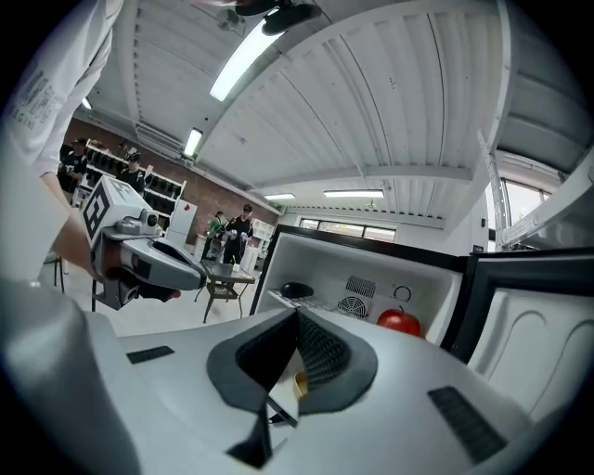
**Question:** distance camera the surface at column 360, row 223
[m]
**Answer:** The surface at column 360, row 223 is at a depth of 3.8 meters.

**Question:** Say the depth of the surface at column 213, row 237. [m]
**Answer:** The camera sees the surface at column 213, row 237 at a depth of 3.5 meters.

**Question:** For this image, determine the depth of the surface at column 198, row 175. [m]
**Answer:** The range from the camera to the surface at column 198, row 175 is 3.5 meters.

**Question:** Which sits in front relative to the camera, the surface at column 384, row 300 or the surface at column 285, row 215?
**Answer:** Between the surface at column 384, row 300 and the surface at column 285, row 215, the lens is nearest to the surface at column 384, row 300.

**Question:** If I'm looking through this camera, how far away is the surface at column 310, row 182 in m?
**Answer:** The surface at column 310, row 182 lies at roughly 2.9 meters from the camera.

